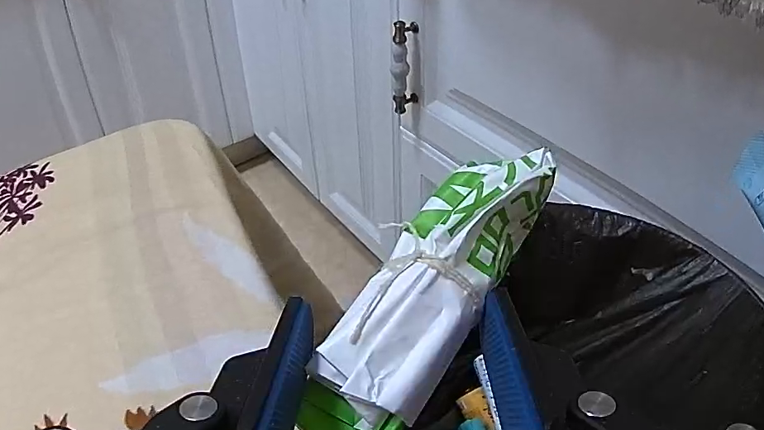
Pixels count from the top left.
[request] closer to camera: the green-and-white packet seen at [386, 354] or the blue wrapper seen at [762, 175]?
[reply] Going with the green-and-white packet.
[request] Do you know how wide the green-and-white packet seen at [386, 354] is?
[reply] 2.4 centimetres, roughly.
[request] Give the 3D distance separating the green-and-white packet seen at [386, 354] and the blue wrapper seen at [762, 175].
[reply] About 14.3 centimetres apart.
